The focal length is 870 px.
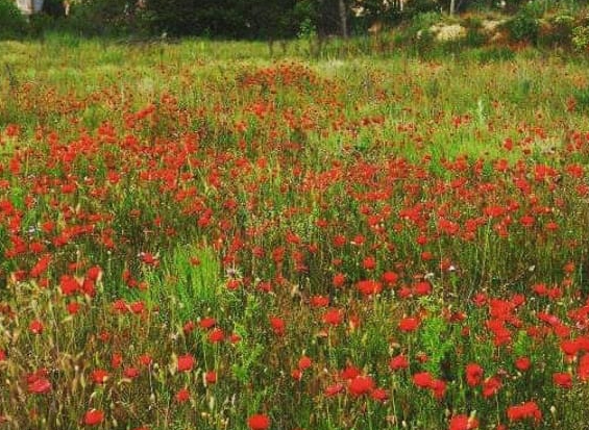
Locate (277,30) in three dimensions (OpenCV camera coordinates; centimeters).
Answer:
(-65, -720, 3377)

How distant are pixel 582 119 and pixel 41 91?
6747mm

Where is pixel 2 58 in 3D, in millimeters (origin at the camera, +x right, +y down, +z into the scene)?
(-5963, -3193, 17574)

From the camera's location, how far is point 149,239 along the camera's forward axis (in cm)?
490

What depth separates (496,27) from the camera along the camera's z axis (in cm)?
2047

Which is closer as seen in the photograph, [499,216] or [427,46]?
[499,216]

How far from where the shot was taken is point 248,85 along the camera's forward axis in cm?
1161

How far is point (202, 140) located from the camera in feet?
25.6

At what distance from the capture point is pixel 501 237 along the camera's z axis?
460 cm

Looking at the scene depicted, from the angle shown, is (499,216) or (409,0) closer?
(499,216)

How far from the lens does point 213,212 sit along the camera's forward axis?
5.26 metres

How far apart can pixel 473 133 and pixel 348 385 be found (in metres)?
5.72

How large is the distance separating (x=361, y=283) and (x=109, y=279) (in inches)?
55.0

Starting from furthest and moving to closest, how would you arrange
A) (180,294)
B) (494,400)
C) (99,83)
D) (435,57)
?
(435,57) > (99,83) > (180,294) > (494,400)

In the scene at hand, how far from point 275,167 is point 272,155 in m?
0.47

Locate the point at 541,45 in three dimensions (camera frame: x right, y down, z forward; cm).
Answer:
(534, -368, 1887)

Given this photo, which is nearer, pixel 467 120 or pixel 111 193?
pixel 111 193

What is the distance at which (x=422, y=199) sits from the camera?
17.8 ft

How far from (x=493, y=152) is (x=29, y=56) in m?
14.1

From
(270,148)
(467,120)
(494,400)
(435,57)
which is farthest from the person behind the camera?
(435,57)

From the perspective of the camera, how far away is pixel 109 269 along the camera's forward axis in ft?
14.1

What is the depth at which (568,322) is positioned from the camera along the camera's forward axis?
3587 mm

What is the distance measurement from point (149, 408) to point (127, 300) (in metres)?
1.21
